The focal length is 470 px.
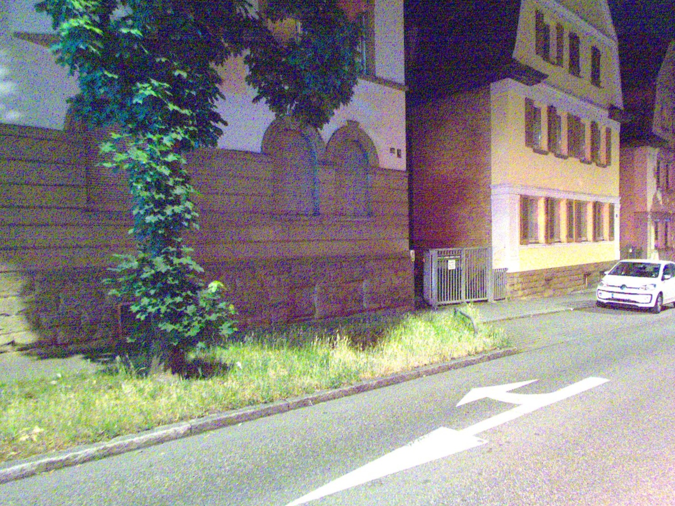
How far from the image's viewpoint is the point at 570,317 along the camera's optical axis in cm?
1138

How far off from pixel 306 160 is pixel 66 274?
16.1ft

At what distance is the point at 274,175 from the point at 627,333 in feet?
25.0

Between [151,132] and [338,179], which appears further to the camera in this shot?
[338,179]

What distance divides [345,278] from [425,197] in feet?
26.4

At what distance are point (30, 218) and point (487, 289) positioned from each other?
453 inches

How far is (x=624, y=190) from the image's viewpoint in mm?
23992

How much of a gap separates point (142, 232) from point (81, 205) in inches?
108

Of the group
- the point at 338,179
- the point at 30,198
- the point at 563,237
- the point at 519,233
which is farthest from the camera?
the point at 563,237

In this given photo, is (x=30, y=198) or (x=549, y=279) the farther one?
(x=549, y=279)

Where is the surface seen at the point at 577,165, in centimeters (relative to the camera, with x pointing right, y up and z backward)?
(902, 316, -1771)

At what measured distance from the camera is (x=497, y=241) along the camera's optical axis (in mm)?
15000

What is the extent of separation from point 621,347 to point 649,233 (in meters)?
18.7

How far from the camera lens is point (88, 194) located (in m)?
7.01

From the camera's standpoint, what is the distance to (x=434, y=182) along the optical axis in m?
16.8

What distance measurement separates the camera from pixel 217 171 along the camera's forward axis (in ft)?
26.9

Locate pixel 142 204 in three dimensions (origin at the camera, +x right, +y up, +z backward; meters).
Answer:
(-1.93, 0.46, -4.62)

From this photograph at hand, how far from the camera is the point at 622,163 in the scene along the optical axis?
20.6 m

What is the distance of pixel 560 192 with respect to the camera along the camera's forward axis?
16.7 meters

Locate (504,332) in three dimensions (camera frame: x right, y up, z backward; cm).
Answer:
(320, -147, -900)

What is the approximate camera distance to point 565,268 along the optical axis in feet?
55.5

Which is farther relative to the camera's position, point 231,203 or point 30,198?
point 231,203

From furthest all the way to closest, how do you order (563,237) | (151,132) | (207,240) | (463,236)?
1. (563,237)
2. (463,236)
3. (207,240)
4. (151,132)
